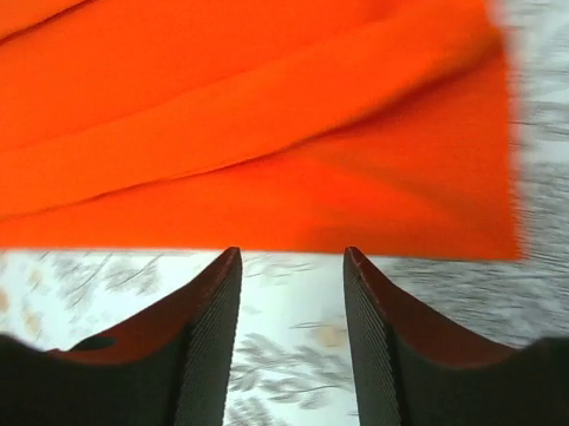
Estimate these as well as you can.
**Need depth of the spot at pixel (66, 73) from the camera. (Unit: cm)**
25.4

**Distance from camera: which is greater, the spot at pixel (465, 287) or the spot at pixel (110, 14)?**
spot at pixel (110, 14)

**Find the distance between the spot at pixel (397, 349) and the camera. (Unit: cm)**
7.2

**Does the spot at pixel (459, 48) or the spot at pixel (517, 354) sit farther from the camera?**
spot at pixel (459, 48)

**How far away does the spot at pixel (268, 170) sit from the point where this was shot, in cm?**
20.5

